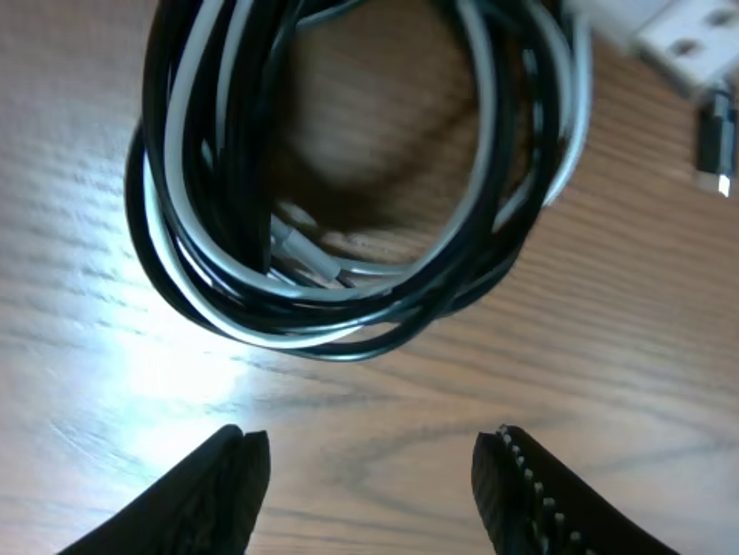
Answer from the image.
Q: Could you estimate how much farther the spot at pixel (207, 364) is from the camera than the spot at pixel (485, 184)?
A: 47 mm behind.
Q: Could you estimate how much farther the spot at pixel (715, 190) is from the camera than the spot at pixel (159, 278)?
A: 46 mm behind.
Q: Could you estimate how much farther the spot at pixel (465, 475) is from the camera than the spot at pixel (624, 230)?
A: 57 mm behind.
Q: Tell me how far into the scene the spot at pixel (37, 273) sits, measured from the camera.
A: Roughly 134 mm from the viewpoint.
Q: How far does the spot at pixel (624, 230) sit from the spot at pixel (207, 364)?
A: My estimate is 141 mm.
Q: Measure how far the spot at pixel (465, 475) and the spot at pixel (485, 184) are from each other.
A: approx 151 mm
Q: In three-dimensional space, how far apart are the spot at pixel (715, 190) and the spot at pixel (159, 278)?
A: My estimate is 167 mm.
